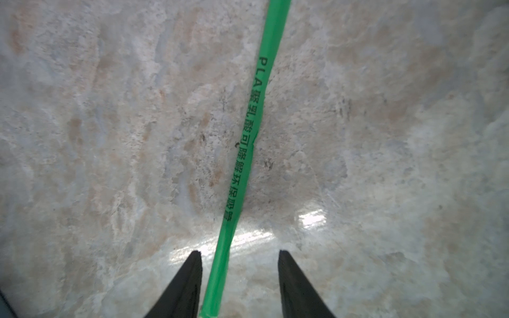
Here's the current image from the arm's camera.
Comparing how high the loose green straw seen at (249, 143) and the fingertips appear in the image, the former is higher.
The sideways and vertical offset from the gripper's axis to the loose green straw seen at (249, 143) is 0.1 inches to the right and 1.9 inches up.
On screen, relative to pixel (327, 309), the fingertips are higher.
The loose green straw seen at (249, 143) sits 2.4 inches from the gripper's fingertips.
